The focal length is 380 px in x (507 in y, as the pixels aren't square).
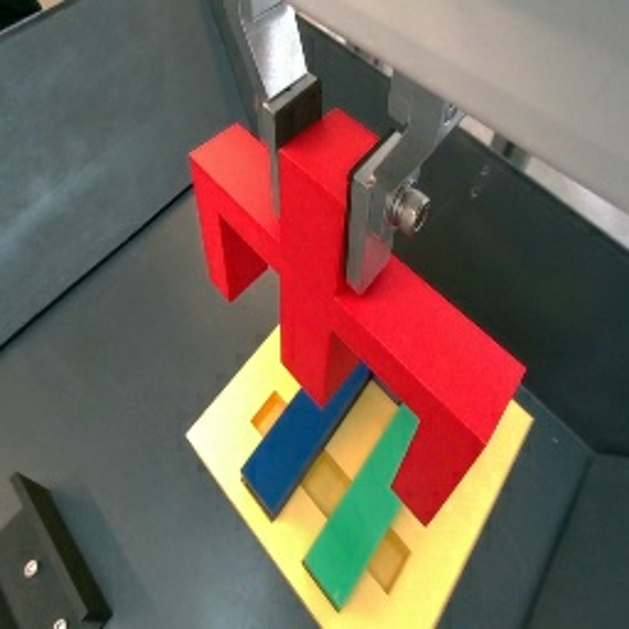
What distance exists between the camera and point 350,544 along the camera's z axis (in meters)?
0.288

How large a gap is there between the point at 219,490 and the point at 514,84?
14.75 inches

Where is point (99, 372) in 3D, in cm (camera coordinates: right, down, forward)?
(-23.3, 4.9, 42.7)

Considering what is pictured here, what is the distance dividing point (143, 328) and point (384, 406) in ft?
0.934

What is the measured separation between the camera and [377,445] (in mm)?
318

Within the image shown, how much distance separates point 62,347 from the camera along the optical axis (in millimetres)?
437

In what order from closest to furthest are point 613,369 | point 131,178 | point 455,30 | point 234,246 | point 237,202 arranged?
point 455,30
point 237,202
point 234,246
point 613,369
point 131,178

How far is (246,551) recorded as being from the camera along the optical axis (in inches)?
14.10

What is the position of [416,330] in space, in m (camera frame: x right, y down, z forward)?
(0.040, 0.005, 0.139)

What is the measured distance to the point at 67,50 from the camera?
0.455 m

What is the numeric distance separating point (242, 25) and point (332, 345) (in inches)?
3.79

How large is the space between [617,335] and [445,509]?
0.192 m

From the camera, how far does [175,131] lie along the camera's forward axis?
522mm

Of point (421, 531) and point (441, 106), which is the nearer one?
point (441, 106)

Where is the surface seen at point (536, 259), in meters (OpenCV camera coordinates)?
(0.219, -0.039, 0.363)

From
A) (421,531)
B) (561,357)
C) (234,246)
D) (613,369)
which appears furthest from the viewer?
(561,357)

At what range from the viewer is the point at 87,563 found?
351 millimetres

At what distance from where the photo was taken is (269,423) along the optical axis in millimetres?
375

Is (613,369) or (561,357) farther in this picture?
(561,357)

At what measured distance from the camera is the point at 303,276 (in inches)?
5.97

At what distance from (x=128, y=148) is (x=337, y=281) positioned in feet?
1.491

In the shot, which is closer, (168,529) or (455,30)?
(455,30)

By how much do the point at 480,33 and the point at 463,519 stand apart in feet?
1.060
